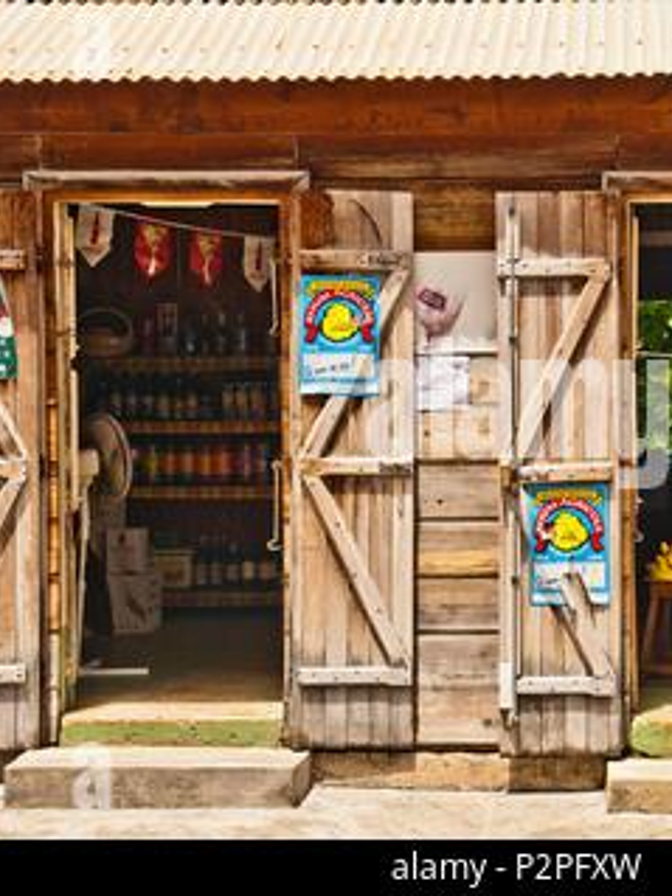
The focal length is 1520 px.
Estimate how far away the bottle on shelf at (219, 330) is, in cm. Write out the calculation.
Opposite edges: (218, 310), (220, 356)
Physical span ≈ 36.3 cm
Apparent span = √((220 - 218)² + (356 - 310)²) = 46 px
Depth = focal length × physical span / apparent span = 1520 × 36.3 / 46 = 1199.5 cm
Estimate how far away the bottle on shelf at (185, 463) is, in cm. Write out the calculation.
Opposite edges: (188, 443), (185, 484)
Physical span ≈ 31.9 cm
Apparent span = √((188 - 185)² + (484 - 443)²) = 41 px
Depth = focal length × physical span / apparent span = 1520 × 31.9 / 41 = 1182.6 cm
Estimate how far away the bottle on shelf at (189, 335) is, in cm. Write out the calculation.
Opposite edges: (191, 319), (189, 356)
Physical span ≈ 29.8 cm
Apparent span = √((191 - 189)² + (356 - 319)²) = 37 px
Depth = focal length × physical span / apparent span = 1520 × 29.8 / 37 = 1224.2 cm
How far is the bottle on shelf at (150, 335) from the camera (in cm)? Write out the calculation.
Opposite edges: (148, 317), (152, 356)
Physical span ≈ 31.4 cm
Apparent span = √((152 - 148)² + (356 - 317)²) = 39 px
Depth = focal length × physical span / apparent span = 1520 × 31.4 / 39 = 1223.8 cm
